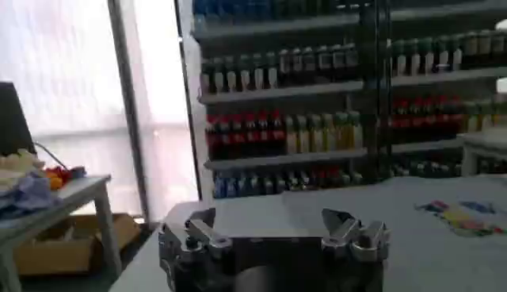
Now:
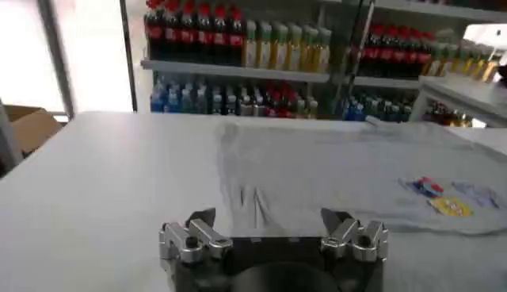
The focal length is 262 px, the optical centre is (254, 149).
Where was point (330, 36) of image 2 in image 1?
[359, 116]
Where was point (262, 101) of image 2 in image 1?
[309, 181]
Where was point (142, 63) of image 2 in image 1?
[205, 164]
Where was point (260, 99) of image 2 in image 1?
[306, 180]
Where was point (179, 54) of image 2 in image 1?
[233, 153]
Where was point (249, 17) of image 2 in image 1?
[287, 115]
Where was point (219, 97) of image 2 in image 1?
[270, 183]
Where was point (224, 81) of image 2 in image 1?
[273, 170]
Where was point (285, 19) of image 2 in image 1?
[318, 111]
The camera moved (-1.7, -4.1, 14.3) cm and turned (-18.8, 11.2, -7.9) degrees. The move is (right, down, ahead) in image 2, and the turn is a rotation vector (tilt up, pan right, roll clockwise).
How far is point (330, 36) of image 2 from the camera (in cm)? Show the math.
In image 1: (359, 116)
Lens distortion: small
Without the rotation = (359, 116) rotated by (18.8, -11.2, 7.9) degrees = (319, 39)
Shift in x = 319 - 330 = -11 px
Pixels from centre = 319 - 254 = 65 px
Depth = (focal length * move right - pixels from centre * move ahead) / shift = (262 * (-1.7) - 65 * 14.3) / (-11) = (-445.4 - 929.5) / (-11) = -1374.9 / (-11) = 125.0 cm
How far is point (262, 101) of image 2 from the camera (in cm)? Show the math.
In image 1: (309, 181)
Lens distortion: small
Without the rotation = (309, 181) rotated by (18.8, -11.2, 7.9) degrees = (258, 98)
Shift in x = 258 - 262 = -4 px, too small to triangulate
Depth: about 133.5 cm
